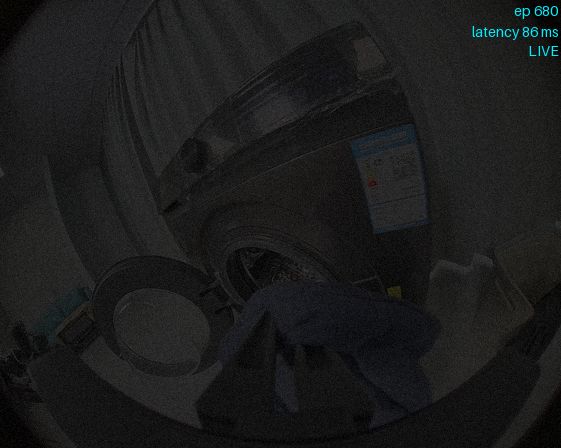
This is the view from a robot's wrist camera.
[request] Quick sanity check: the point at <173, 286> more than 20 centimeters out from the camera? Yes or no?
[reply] yes
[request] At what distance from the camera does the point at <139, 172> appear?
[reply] 116.3 centimeters
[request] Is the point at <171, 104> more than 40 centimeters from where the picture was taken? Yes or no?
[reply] yes
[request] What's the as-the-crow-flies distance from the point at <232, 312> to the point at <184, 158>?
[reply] 46.4 centimeters
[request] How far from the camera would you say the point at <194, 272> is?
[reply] 40.5 centimeters
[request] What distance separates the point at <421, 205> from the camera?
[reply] 13.9 centimeters
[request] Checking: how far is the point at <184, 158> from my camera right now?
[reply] 24.6 centimeters
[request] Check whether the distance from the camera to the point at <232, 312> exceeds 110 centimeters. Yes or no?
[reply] no
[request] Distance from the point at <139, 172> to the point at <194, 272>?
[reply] 145.3 centimeters
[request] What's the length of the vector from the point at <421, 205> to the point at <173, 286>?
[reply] 53.2 centimeters
